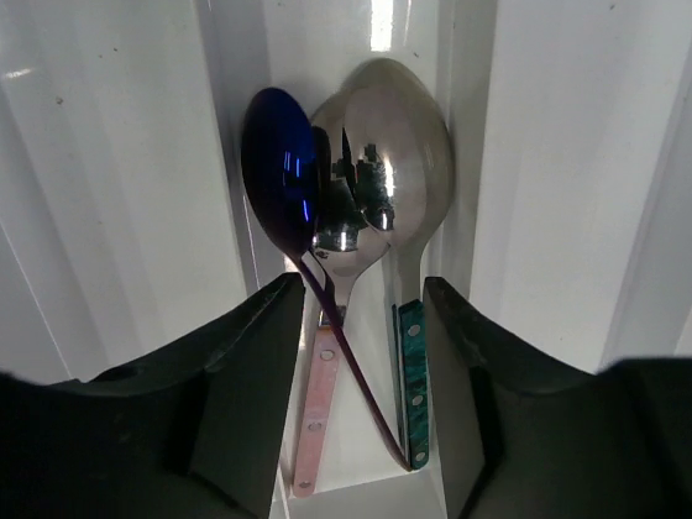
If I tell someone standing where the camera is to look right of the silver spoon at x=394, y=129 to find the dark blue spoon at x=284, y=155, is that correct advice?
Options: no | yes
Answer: no
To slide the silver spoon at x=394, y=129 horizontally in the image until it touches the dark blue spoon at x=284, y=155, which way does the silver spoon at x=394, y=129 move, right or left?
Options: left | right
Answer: left
